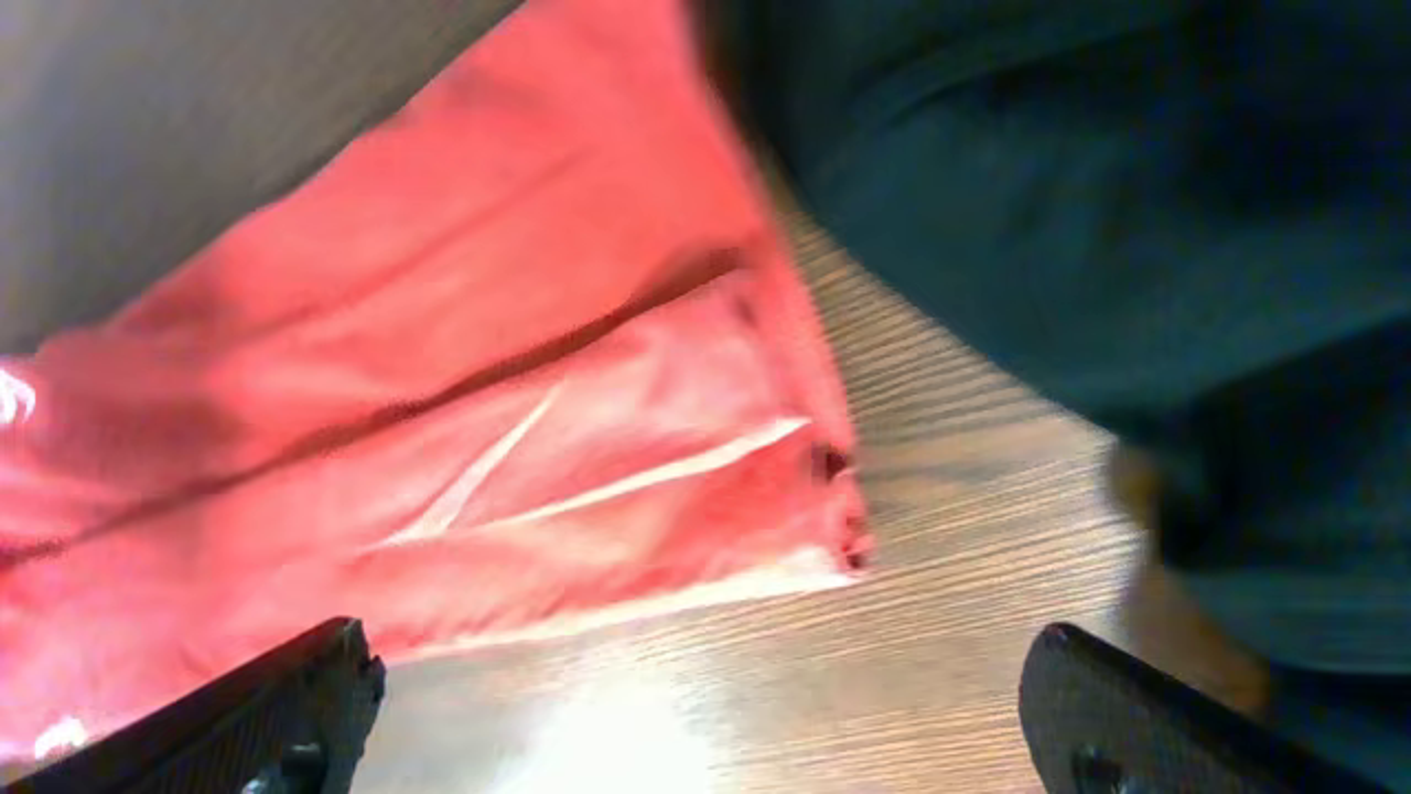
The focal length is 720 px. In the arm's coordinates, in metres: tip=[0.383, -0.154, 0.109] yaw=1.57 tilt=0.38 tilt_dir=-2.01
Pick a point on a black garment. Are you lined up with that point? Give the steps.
Black garment: pixel (1110, 168)
Going straight down, the gripper lands at: (844, 415)
Error right in the image ≈ 0.054 m
Error up in the image ≈ 0.065 m
Image right, in the arm's axes = (cos(yaw), sin(yaw)) = (cos(1.57), sin(1.57)) = (0.001, 1.000)
Image up, in the arm's axes = (-sin(yaw), cos(yaw)) = (-1.000, 0.001)
Move = error right × image right + error up × image up = 0.054 × (0.001, 1.000) + 0.065 × (-1.000, 0.001) = (-0.065, 0.054) m
Goal = tip + move = (0.383, -0.154) + (-0.065, 0.054) = (0.318, -0.100) m
Length of the move = √((-0.065)² + 0.054²) = 0.085 m
Lined up (within 0.02 m)? 0.085 ≥ 0.02, so no
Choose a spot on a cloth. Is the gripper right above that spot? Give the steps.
Cloth: pixel (457, 417)
Going straight down, the gripper lands at: (844, 415)
Error right in the image ≈ -0.134 m
Error up in the image ≈ -0.015 m
Image right, in the arm's axes = (cos(yaw), sin(yaw)) = (cos(1.57), sin(1.57)) = (0.001, 1.000)
Image up, in the arm's axes = (-sin(yaw), cos(yaw)) = (-1.000, 0.001)
Move = error right × image right + error up × image up = -0.134 × (0.001, 1.000) + (-0.015) × (-1.000, 0.001) = (0.015, -0.134) m
Goal = tip + move = (0.383, -0.154) + (0.015, -0.134) = (0.398, -0.288) m
Length of the move = √(0.015² + (-0.134)²) = 0.135 m
Lined up (within 0.02 m)? 0.135 ≥ 0.02, so no
